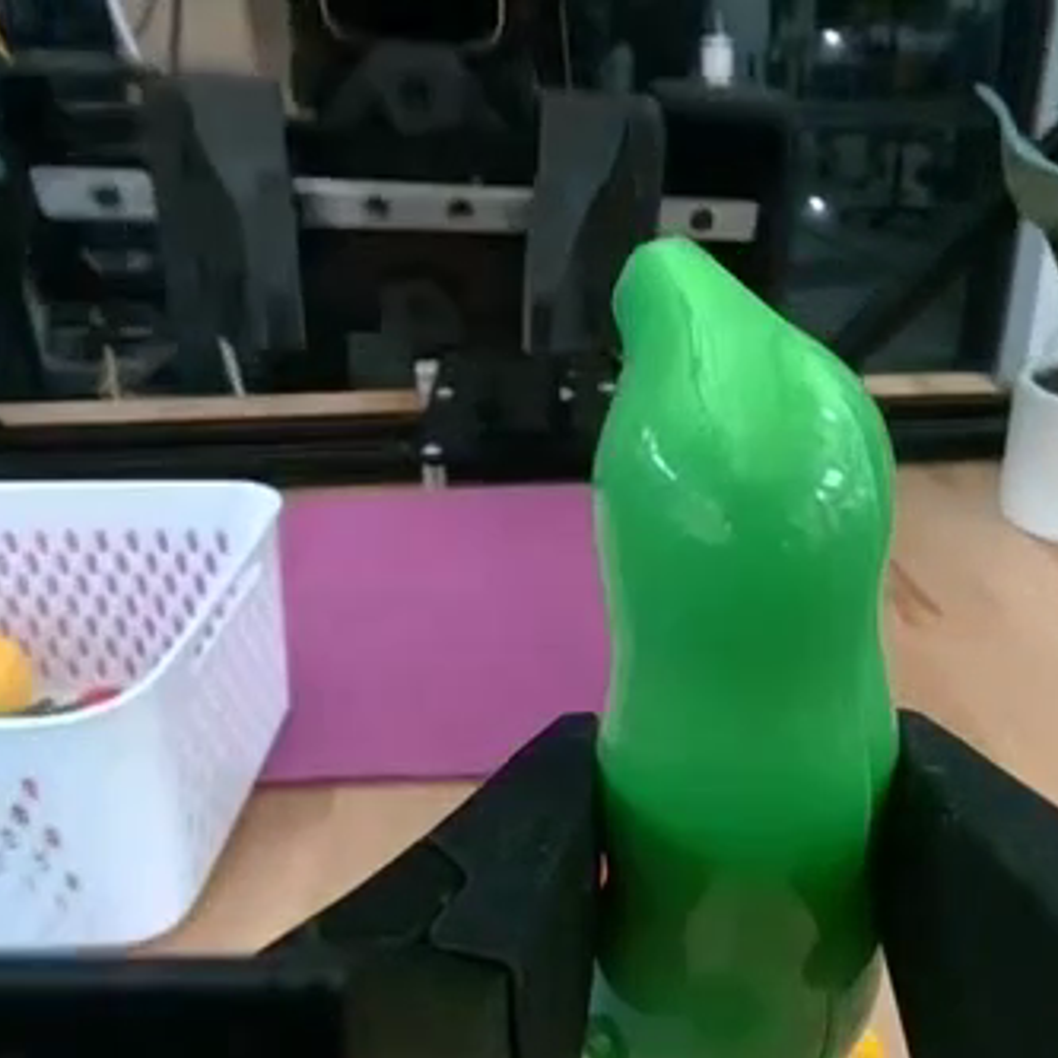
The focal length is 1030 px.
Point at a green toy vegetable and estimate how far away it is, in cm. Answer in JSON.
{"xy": [745, 474], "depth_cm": 8.2}
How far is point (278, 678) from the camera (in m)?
0.35
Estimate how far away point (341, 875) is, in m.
0.31
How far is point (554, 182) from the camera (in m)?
0.23
